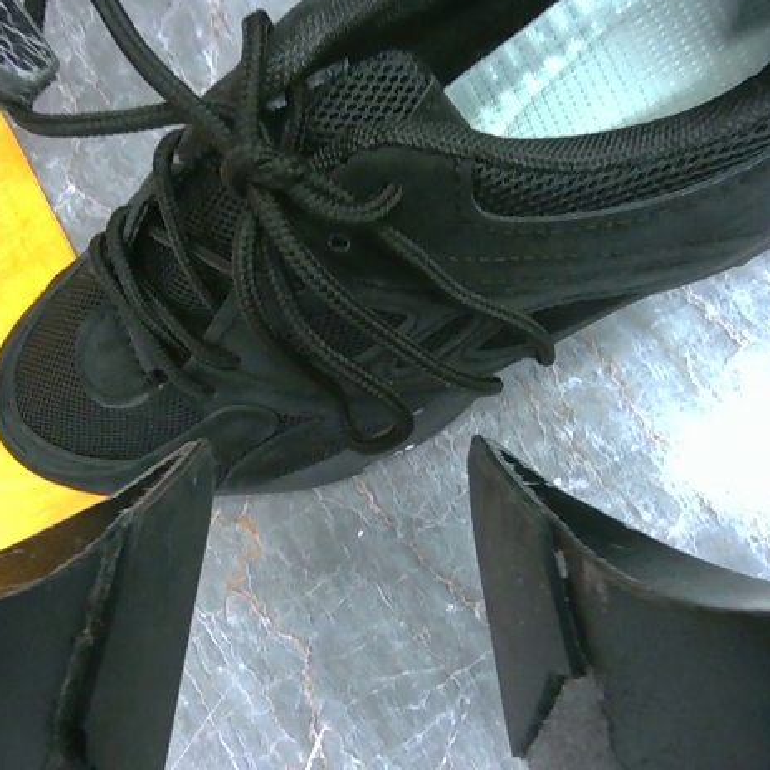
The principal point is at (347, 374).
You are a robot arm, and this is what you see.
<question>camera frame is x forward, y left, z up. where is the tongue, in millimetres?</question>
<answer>(120, -8, 53)</answer>
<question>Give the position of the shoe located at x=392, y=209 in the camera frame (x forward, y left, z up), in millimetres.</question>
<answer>(115, -8, 29)</answer>
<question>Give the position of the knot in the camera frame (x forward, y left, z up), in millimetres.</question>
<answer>(104, 15, 34)</answer>
